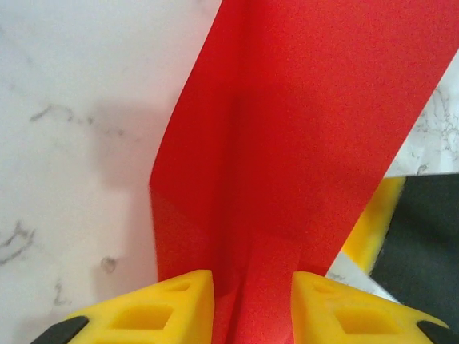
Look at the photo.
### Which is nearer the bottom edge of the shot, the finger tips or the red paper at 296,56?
The finger tips.

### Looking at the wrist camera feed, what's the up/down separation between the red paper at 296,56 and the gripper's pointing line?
Up 6.1 cm.

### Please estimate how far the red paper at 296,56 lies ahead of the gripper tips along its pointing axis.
3.6 cm.

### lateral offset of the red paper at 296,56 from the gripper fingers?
Right 1.3 cm.

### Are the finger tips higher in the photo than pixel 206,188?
No.

